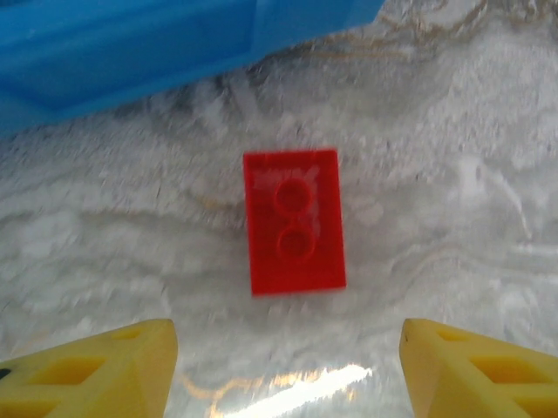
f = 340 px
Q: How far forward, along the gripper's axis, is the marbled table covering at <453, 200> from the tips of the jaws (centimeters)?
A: ~6.1 cm
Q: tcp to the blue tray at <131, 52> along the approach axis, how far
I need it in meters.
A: ~0.029 m
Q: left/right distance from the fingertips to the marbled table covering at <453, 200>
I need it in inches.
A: 2.7 in right
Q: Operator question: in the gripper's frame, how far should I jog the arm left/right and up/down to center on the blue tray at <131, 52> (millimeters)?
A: 42 mm left, 70 mm up
